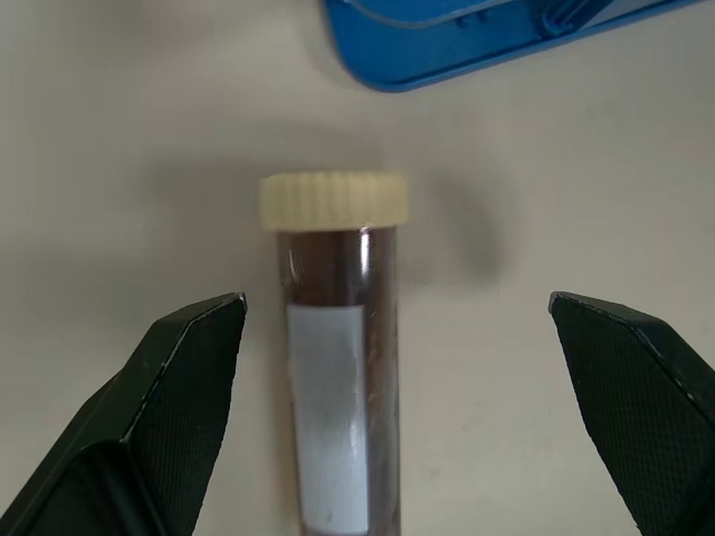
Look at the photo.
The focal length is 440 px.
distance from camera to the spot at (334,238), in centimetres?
9.9 cm
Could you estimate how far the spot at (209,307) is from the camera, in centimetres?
8.4 cm
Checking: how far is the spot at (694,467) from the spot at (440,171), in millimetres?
85 mm
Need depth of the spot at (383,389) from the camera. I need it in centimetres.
10.9 cm
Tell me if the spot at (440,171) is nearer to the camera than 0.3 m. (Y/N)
Y
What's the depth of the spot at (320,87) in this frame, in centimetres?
11.9 cm
